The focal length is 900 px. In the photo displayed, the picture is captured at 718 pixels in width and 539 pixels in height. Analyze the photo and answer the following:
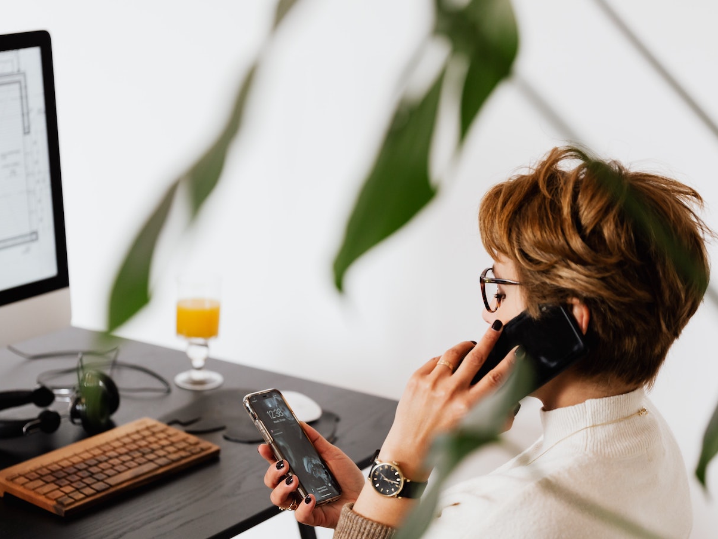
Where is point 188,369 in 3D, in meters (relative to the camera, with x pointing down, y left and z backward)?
(0.18, 0.31, -1.66)

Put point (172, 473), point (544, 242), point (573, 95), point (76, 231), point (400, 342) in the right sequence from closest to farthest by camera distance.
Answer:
point (544, 242) < point (172, 473) < point (573, 95) < point (400, 342) < point (76, 231)

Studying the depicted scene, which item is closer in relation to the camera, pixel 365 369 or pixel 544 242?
pixel 544 242

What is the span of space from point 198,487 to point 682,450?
110cm

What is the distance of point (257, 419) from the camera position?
122cm

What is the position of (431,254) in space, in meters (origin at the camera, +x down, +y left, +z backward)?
(-0.03, -0.17, -2.05)

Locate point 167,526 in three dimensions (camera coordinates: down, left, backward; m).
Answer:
(0.31, 0.23, -1.10)

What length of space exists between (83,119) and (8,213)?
3.83 feet

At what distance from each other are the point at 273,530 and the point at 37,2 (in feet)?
5.20

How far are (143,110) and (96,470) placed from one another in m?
1.41

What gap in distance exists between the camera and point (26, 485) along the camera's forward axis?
1.15m

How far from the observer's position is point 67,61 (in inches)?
98.7

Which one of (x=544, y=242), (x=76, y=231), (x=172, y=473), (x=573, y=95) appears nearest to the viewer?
(x=544, y=242)

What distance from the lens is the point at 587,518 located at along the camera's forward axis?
852 millimetres

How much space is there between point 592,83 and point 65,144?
1525mm

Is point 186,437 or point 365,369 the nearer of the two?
point 186,437

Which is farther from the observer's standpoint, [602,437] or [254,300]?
[254,300]

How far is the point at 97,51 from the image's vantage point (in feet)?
8.03

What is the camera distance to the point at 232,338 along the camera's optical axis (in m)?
2.43

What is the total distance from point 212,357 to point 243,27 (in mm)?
892

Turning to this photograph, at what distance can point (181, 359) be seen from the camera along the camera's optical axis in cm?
171

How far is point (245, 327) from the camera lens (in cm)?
239

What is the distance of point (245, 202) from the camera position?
2288 millimetres
